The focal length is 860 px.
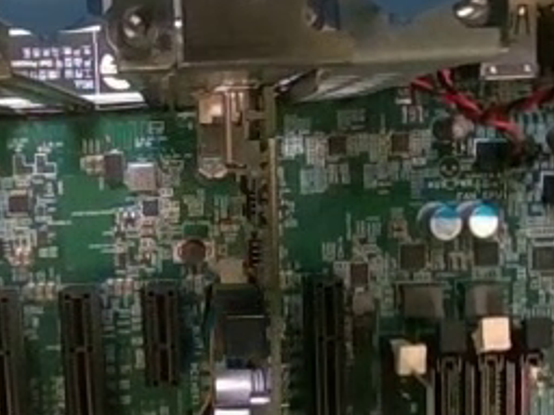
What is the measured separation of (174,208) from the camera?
0.702ft

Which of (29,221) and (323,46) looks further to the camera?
(29,221)

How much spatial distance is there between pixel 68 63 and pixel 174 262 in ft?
0.18

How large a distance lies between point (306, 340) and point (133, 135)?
6.8 cm

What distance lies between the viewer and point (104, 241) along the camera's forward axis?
0.21 meters

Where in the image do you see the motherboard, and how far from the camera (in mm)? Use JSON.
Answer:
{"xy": [386, 236], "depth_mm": 221}

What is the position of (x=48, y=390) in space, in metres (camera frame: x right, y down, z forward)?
(-0.059, 0.047, 0.213)

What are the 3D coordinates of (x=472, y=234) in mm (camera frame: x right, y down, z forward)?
(47, 7, 216)

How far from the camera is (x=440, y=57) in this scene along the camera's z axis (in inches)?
4.29

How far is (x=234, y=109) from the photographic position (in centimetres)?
20.2

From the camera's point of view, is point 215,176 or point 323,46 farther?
point 215,176

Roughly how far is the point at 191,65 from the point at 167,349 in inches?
4.64

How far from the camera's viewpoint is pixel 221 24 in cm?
10.4

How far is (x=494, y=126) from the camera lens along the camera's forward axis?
0.718 feet

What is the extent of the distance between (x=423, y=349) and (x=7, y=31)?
0.435 feet

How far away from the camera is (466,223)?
0.22 meters

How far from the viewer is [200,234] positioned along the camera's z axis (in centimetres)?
21.5
